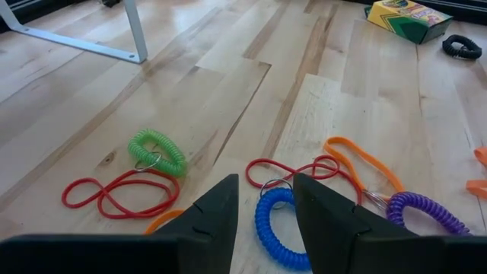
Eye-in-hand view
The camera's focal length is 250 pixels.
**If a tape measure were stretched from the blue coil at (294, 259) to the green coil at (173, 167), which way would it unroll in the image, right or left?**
Left.

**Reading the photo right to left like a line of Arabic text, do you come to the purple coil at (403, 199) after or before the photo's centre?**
Before.

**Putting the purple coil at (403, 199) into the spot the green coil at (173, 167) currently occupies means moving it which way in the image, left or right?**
Left.

